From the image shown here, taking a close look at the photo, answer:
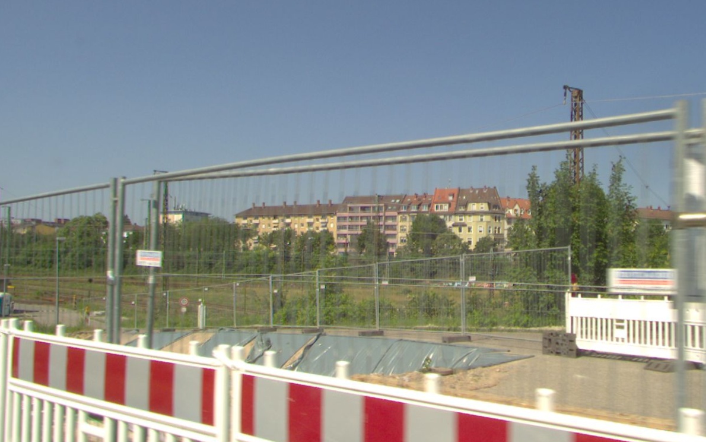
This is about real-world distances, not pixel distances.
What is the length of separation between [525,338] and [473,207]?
1247cm

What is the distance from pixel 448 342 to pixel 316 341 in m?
4.71

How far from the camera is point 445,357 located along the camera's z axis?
1217 centimetres

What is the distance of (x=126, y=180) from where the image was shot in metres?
3.99

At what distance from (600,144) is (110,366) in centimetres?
2659

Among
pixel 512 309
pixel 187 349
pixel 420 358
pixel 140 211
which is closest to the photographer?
pixel 140 211

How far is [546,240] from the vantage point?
17.9m

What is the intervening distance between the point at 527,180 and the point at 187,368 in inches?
534

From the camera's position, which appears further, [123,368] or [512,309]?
[123,368]

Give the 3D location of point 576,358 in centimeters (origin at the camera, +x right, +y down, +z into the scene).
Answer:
(400, 236, 996)

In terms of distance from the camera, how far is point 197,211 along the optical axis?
357 cm

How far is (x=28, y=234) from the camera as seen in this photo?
4723 mm

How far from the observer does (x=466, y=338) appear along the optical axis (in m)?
13.4

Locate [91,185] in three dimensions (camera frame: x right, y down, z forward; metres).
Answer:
(-1.72, -0.22, 4.09)

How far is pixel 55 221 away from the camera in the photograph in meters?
4.37

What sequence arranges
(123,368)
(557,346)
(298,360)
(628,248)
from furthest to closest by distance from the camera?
(123,368) > (628,248) > (298,360) > (557,346)

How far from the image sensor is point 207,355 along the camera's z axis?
21.2m

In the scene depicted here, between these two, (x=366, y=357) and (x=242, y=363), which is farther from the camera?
(x=242, y=363)

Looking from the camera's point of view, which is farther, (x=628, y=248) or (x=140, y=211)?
(x=628, y=248)

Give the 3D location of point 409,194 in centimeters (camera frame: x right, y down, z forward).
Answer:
(27, -12, 274)

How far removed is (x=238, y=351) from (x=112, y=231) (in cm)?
1628

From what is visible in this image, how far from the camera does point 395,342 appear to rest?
1389 cm

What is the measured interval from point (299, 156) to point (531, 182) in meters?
16.8
